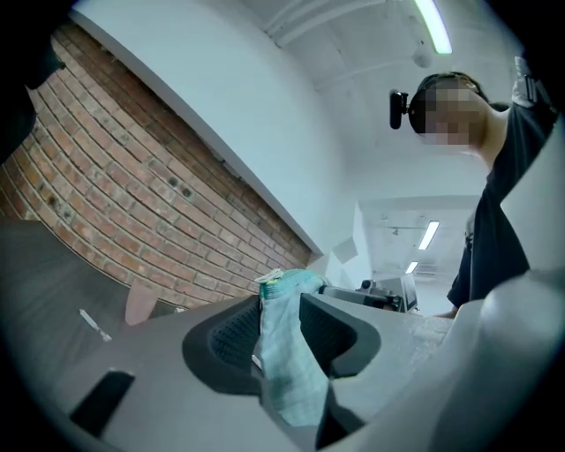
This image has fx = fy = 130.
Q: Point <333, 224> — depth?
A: About 1.239 m.
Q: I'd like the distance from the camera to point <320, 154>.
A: About 1.109 m.
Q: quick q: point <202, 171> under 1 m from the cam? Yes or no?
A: Yes.
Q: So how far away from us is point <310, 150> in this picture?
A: About 0.976 m.
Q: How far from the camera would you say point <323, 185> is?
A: About 1.132 m.
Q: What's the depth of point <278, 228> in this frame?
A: About 0.913 m.
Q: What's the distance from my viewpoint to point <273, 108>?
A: About 0.668 m.
